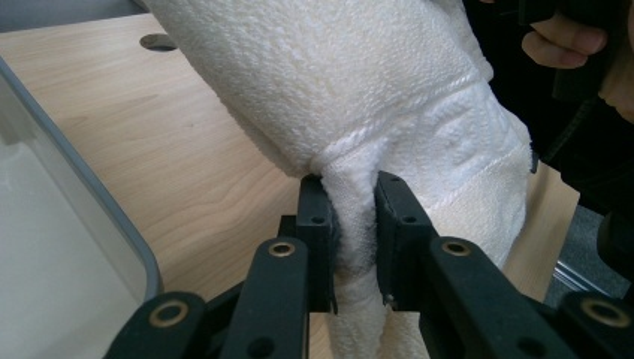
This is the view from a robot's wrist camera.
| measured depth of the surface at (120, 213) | 15 cm |
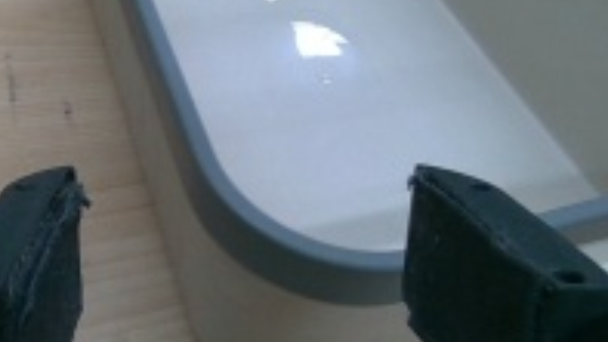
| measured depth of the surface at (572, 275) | 8 cm |
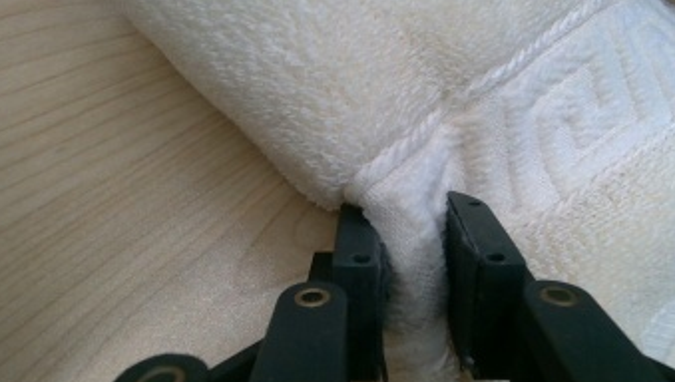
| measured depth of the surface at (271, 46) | 9 cm |
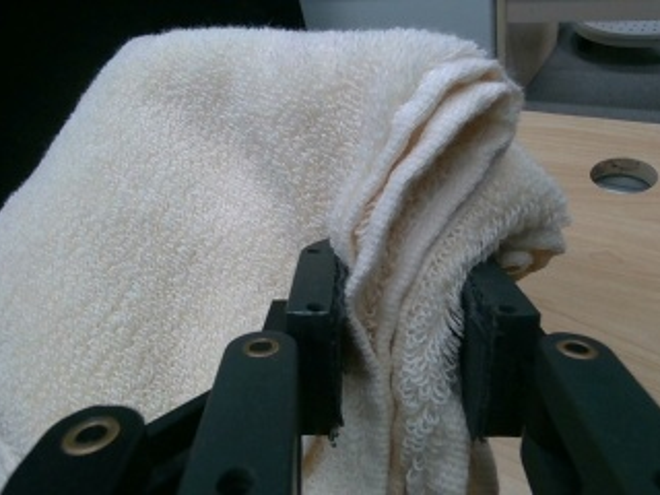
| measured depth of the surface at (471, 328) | 8 cm |
